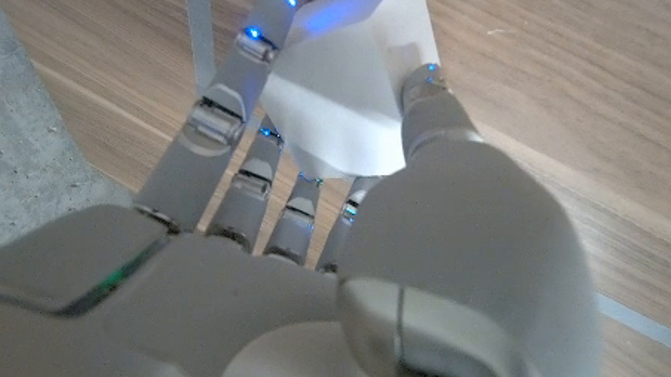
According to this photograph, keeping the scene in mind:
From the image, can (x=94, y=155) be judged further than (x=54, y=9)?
Yes

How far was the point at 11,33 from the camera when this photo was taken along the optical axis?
12.91 inches

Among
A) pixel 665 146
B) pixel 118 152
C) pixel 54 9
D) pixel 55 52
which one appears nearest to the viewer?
pixel 665 146

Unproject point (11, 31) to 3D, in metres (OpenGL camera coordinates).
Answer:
(-0.320, 0.144, -0.327)

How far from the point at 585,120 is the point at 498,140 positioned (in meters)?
0.04

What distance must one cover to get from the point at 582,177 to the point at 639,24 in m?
0.08

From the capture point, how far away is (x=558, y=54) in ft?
0.49

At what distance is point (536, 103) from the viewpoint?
169 millimetres

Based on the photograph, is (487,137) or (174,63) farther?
(174,63)

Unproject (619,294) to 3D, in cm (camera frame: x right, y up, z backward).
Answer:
(20.4, -7.0, -23.4)

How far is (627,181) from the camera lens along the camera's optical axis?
0.18 meters

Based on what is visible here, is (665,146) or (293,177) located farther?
(293,177)

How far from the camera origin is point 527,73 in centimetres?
16.1

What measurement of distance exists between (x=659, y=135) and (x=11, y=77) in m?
0.54

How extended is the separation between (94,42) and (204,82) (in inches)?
4.45

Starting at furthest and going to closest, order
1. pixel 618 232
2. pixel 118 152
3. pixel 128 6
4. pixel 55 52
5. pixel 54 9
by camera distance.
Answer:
pixel 118 152, pixel 55 52, pixel 54 9, pixel 128 6, pixel 618 232

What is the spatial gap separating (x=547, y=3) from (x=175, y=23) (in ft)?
0.74

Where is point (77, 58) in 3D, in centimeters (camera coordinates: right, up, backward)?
(-24.2, 11.3, -31.0)

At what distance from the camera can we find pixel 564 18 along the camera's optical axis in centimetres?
14.0

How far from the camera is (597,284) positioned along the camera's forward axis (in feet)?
0.78

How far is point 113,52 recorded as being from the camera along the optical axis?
0.28 m

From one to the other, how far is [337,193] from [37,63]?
343 mm

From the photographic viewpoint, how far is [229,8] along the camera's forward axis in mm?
205
